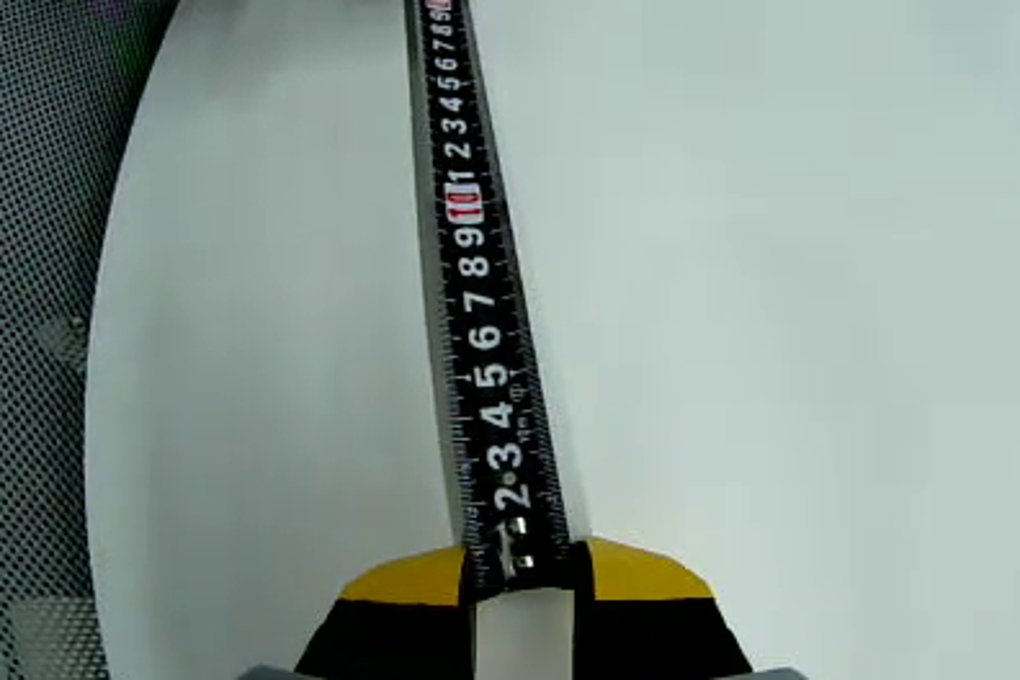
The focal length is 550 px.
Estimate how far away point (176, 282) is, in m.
0.159
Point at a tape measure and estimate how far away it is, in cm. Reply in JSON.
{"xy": [495, 418], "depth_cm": 11.9}
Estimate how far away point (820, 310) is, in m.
0.151
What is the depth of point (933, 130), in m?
0.179
